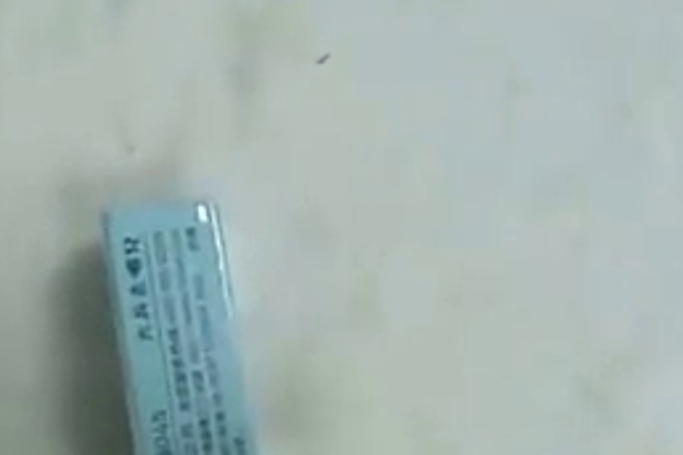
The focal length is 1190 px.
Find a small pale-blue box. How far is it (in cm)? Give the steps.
Position in the image: (189, 421)
Opposite edges: (131, 431), (247, 415)
Apparent size = sqrt((247 - 131)**2 + (431 - 415)**2) = 117 px
True size ~ 1.6 cm
Depth = focal length * true size / apparent size = 1190 * 1.6 / 117 = 16.3 cm
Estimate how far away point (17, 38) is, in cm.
18.4
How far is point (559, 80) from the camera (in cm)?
18.2
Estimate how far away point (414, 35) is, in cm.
18.3
